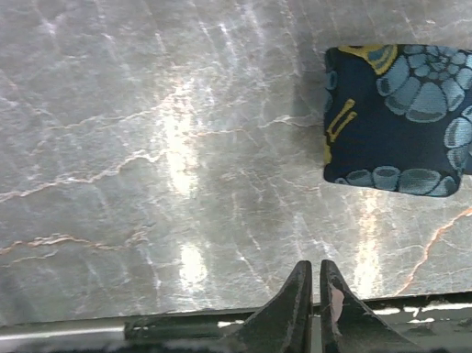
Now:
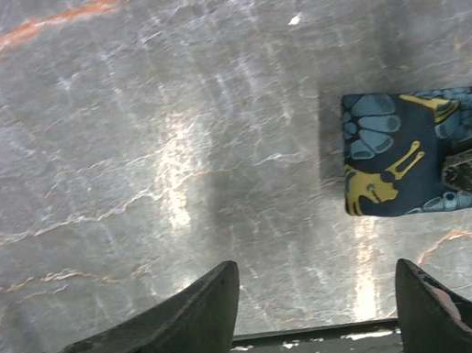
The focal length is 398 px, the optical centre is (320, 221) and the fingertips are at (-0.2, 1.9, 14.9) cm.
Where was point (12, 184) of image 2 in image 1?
out of view
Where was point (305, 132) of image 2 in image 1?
[317, 93]
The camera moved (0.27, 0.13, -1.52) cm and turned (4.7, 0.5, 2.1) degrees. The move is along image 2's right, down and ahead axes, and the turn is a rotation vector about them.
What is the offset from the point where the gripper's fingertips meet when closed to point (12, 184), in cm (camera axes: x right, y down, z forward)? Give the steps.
In image 1: out of view, so can't triangulate
Estimated depth ≈ 18.2 cm
Right of the camera ≈ -14.3 cm
Down from the camera ≈ -1.7 cm
From the fingertips = (right, down, depth) − fingertips = (-14.3, -1.7, 18.2) − (-0.2, 1.9, 14.9) = (-14.1, -3.6, 3.3) cm
Is that point where the fingertips would close? no
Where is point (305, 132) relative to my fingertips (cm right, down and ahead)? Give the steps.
In image 1: (317, 93)
Lens distortion: small
With the camera's turn undone = (317, 93) rotated by (-4.7, -0.5, -2.1) degrees = (310, 128)
Disparity in x = 310 − 305 = 5 px, too small to triangulate
Estimated depth ≈ 20.0 cm
Right of the camera = (x − centre x) × depth ÷ focal length = (305 − 320) × 20.0 ÷ 398 = -0.8 cm
Down from the camera = (y − centre y) × depth ÷ focal length = (132 − 221) × 20.0 ÷ 398 = -4.5 cm
From the fingertips = (right, down, depth) − fingertips = (-0.8, -4.5, 20.0) − (-0.2, 1.9, 14.9) = (-0.6, -6.4, 5.1) cm
Is that point where the fingertips would close? no
